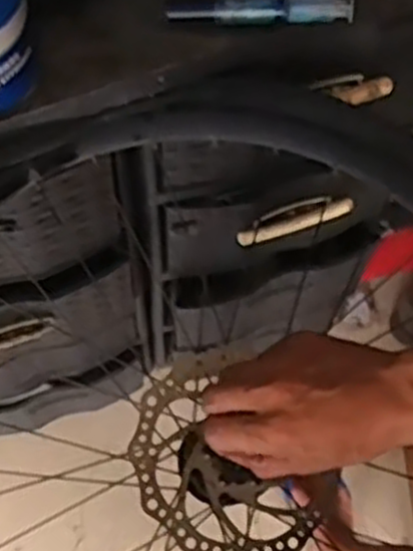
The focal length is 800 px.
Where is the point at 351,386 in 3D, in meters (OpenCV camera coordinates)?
(0.089, 0.069, 0.496)

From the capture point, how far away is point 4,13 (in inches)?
22.83

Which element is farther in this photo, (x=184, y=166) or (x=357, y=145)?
(x=184, y=166)

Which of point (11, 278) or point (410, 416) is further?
point (11, 278)

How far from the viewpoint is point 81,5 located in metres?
0.661

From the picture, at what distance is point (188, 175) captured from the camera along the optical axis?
84.9cm

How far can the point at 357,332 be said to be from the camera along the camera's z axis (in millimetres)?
1496

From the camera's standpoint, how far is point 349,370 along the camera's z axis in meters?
0.501

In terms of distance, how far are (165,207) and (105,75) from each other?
10.72 inches

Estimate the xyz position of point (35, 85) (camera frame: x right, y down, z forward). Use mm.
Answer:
(-136, -149, 642)

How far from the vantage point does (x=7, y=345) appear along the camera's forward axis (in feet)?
2.979

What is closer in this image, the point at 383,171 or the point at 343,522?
the point at 383,171

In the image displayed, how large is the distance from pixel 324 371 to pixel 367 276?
39.44 inches

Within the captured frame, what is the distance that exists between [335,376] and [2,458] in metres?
1.022

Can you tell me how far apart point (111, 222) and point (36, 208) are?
0.115 meters

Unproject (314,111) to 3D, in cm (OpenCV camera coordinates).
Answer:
(8.9, -13.5, 68.9)

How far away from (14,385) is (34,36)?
673 mm

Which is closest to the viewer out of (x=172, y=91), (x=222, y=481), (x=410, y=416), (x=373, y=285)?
(x=410, y=416)

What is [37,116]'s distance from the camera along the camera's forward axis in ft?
2.054

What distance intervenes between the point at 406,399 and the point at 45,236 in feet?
1.353

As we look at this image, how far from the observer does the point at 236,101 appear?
2.232ft

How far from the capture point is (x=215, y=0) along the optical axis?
2.152 feet

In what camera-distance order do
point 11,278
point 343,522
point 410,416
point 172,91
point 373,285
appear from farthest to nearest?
point 373,285 → point 343,522 → point 11,278 → point 172,91 → point 410,416
